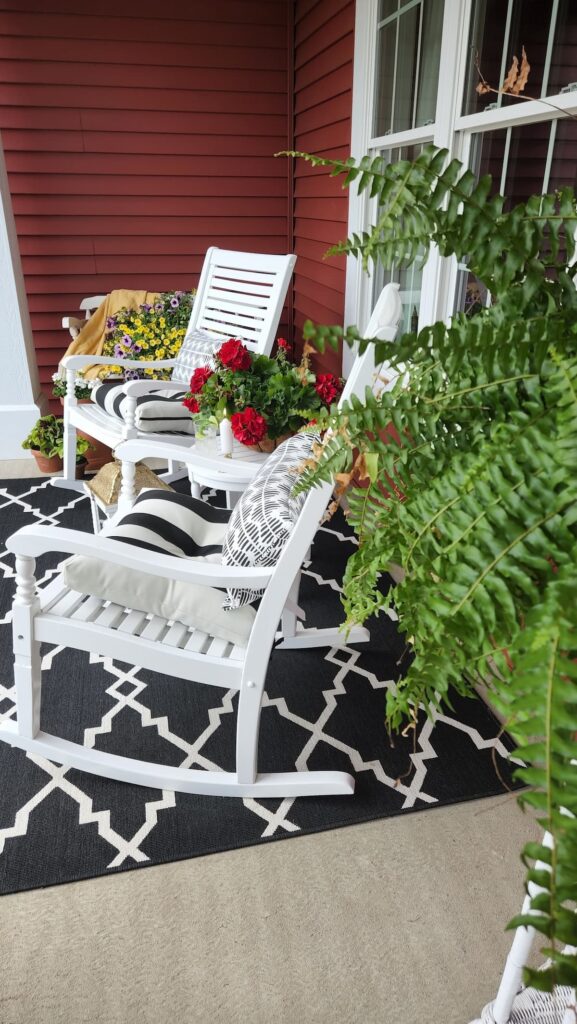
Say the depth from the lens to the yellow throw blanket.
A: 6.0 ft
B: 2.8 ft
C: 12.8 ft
C
